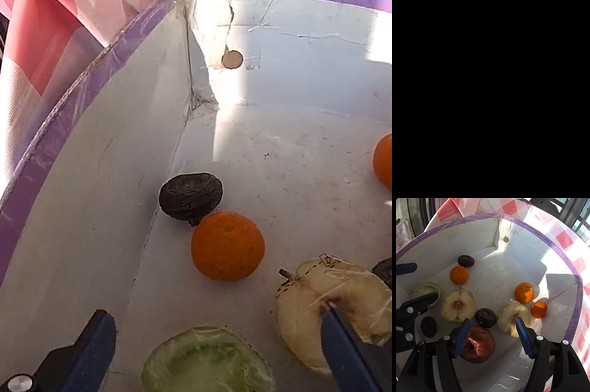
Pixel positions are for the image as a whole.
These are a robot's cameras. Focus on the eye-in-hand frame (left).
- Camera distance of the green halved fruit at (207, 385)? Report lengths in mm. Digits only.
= 130
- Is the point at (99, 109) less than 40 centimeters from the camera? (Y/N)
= Y
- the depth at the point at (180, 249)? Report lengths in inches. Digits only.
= 8.7
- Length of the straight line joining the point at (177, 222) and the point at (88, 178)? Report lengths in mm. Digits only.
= 88
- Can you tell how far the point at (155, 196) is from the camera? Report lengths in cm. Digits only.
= 23.7
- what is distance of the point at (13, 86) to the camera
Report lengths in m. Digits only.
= 0.121
